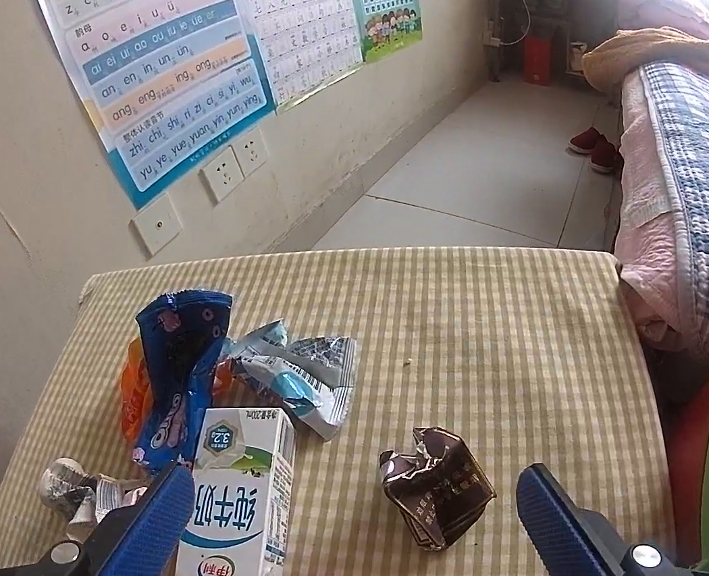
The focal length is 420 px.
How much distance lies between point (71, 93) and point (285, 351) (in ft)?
1.864

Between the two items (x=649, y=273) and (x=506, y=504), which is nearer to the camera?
(x=506, y=504)

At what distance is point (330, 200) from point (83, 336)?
84.4cm

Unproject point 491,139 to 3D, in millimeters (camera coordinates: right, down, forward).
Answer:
(501, -569, 1427)

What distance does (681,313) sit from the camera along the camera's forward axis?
0.242 meters

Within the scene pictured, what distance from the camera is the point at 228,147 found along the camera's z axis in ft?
2.601

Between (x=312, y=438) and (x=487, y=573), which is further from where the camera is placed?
(x=312, y=438)

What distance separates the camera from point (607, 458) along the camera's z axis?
0.669ft

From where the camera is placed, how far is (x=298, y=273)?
36.5 cm

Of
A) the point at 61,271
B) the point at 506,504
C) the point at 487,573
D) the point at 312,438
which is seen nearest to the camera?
the point at 487,573

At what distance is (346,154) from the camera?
114.5 centimetres

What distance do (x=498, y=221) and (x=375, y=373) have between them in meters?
0.921

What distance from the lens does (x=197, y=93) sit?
0.683 m

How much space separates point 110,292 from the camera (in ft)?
1.329

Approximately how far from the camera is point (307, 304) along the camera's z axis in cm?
33.7

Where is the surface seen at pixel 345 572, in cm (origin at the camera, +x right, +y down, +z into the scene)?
(-0.5, 15.4, 18.8)

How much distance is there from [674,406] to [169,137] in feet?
2.635

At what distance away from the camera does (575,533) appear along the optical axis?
0.068 metres

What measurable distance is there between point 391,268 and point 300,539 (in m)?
0.223

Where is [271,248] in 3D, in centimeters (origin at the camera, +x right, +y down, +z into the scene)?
(-19.9, -9.7, 98.4)

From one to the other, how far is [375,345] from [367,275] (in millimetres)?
73

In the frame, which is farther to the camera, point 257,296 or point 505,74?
point 505,74

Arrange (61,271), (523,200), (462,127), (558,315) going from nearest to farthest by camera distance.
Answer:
(558,315)
(61,271)
(523,200)
(462,127)
